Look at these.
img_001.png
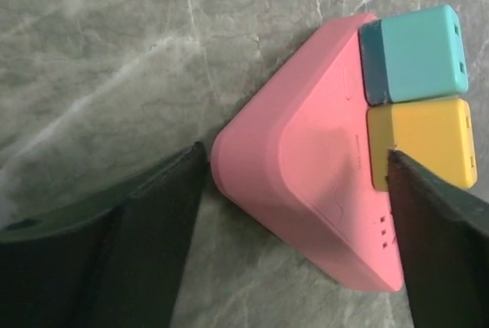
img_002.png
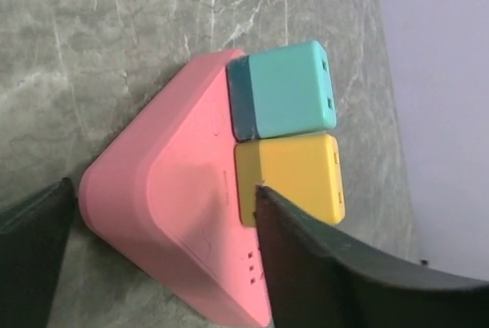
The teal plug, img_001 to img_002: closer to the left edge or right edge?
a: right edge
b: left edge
b
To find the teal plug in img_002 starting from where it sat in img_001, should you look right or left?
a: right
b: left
b
